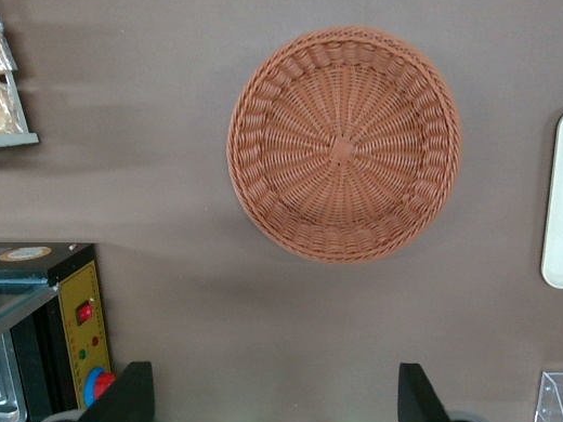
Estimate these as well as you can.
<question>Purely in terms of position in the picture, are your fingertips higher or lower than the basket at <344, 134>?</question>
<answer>lower</answer>
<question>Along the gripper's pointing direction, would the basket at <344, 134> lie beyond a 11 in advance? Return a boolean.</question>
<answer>true</answer>
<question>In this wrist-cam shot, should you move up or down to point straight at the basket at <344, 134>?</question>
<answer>up</answer>
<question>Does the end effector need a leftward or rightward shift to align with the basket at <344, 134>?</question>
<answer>right</answer>
